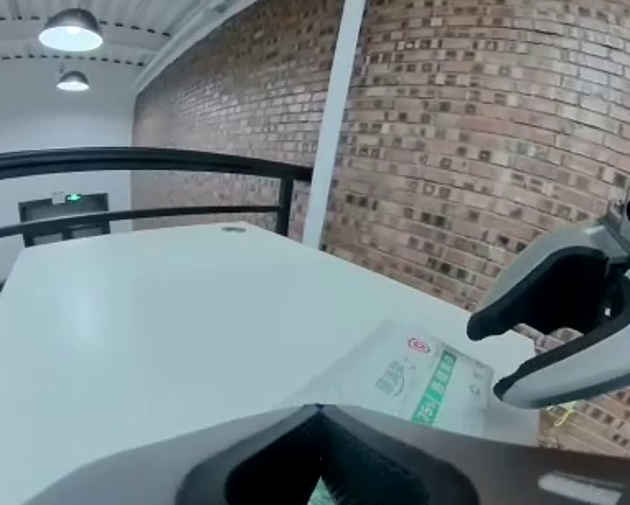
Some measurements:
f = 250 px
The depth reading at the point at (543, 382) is 8 centimeters.
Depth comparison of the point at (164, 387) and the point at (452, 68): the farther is the point at (452, 68).
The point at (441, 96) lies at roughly 95 centimeters from the camera.
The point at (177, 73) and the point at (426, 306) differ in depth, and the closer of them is the point at (426, 306).
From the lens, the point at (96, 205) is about 478 centimeters away.
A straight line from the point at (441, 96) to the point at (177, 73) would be 350 centimeters long.
